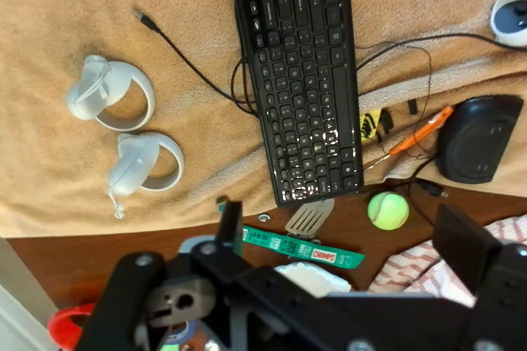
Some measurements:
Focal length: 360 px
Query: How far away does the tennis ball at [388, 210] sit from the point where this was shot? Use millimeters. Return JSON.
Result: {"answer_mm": 571}
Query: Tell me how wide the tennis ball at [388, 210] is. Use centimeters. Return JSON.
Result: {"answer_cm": 6.6}
